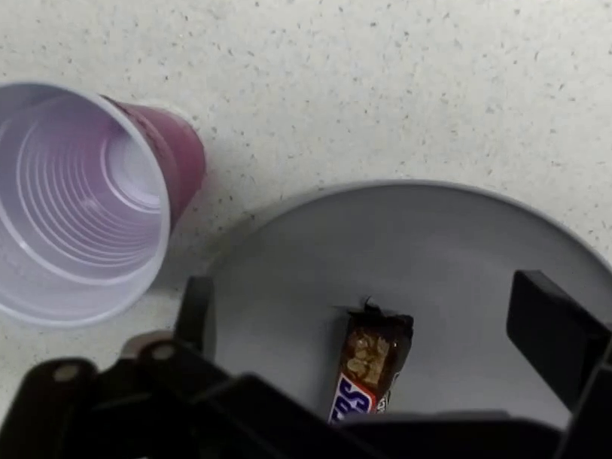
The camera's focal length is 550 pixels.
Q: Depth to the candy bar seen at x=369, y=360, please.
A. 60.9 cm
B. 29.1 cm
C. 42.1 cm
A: B.
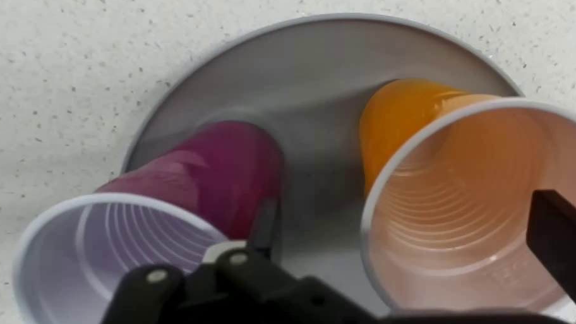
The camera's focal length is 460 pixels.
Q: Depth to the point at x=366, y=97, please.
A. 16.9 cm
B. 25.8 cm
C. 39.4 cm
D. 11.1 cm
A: B.
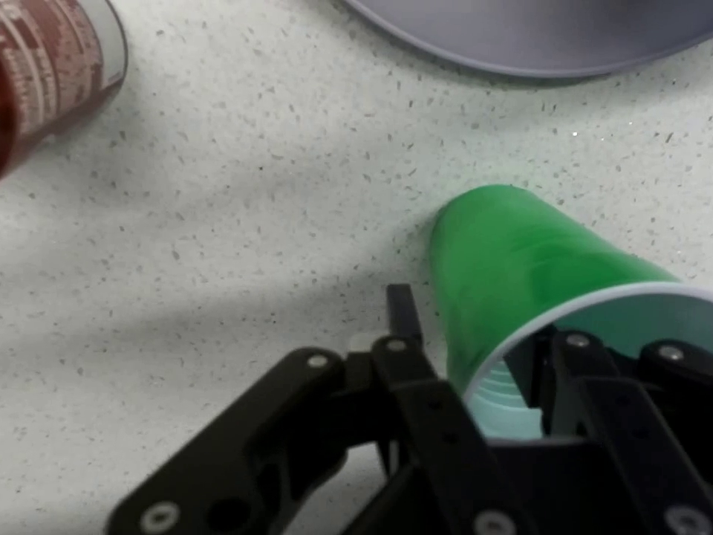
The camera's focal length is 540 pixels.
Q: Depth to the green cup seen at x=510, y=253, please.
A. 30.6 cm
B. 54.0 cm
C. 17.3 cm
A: C.
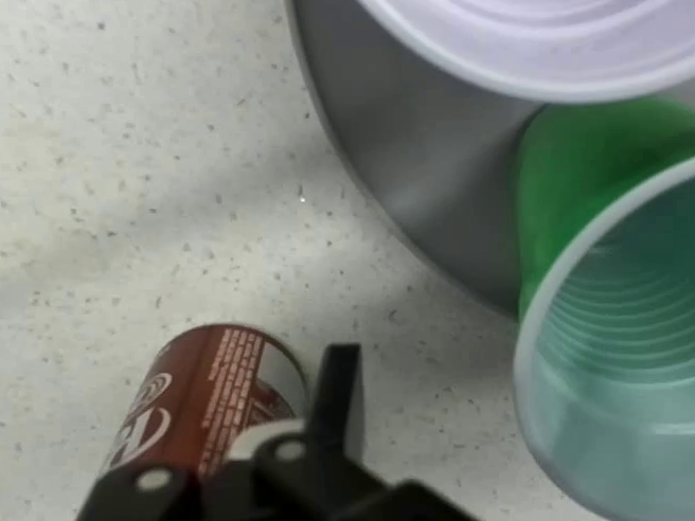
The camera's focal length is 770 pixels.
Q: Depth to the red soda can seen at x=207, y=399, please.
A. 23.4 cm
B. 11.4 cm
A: A.
